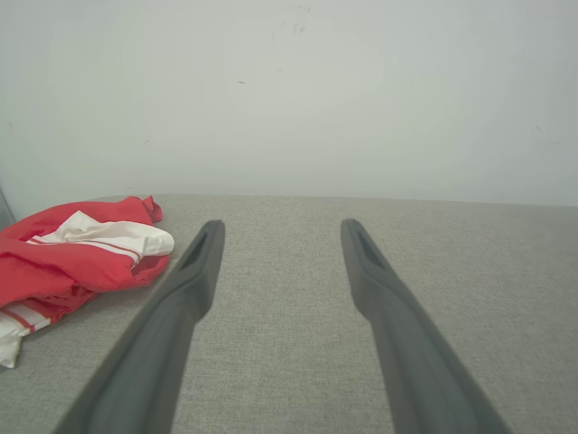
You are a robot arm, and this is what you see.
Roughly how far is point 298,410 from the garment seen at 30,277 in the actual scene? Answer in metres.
0.217 metres
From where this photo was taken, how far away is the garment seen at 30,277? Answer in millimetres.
218 millimetres
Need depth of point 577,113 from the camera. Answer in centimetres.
55.2 centimetres
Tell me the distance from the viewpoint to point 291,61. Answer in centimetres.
53.2 centimetres
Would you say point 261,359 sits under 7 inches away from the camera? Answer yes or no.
no
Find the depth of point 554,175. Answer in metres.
0.616 metres
